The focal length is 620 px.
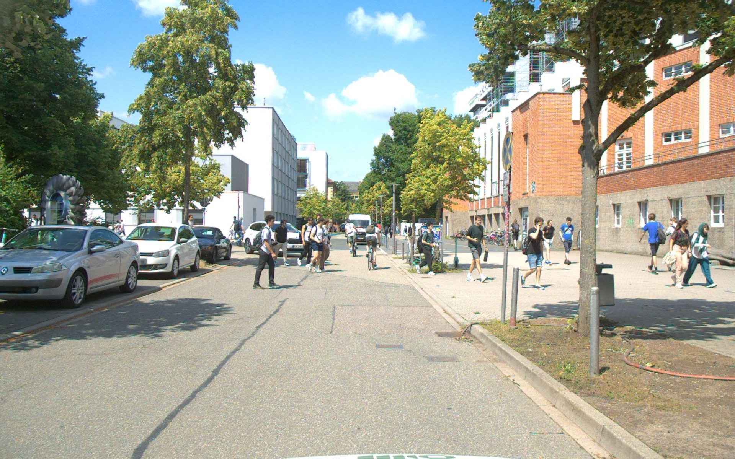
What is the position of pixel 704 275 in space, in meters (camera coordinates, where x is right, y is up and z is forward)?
(9.91, -1.42, 18.48)

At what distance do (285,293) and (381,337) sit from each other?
5.94 metres

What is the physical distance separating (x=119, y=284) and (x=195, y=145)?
360 inches

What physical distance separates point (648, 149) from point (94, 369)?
3320cm

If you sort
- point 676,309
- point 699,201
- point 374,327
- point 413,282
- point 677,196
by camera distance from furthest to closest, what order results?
1. point 677,196
2. point 699,201
3. point 413,282
4. point 676,309
5. point 374,327

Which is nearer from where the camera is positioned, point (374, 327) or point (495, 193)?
point (374, 327)

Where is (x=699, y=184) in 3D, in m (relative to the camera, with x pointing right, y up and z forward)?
(13.13, 1.58, 24.91)

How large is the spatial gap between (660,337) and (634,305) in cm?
436

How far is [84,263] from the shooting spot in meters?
11.1

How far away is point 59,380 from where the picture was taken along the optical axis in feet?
20.4

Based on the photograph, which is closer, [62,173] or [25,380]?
[25,380]

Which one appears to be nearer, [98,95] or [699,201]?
[699,201]

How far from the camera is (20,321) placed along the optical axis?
9.44 meters

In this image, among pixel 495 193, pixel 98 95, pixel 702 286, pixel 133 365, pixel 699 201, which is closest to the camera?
pixel 133 365

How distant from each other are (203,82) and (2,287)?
39.2ft

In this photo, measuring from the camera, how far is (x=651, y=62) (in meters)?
8.54

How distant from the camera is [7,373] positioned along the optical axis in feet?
21.3

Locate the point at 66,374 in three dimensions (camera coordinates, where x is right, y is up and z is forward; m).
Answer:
(-3.19, -1.47, 6.41)

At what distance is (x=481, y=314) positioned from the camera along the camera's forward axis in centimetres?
1147

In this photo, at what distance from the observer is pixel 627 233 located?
31.4m

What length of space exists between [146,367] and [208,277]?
11.6 metres

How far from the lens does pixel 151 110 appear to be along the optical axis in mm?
20996

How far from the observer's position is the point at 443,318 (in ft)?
36.9
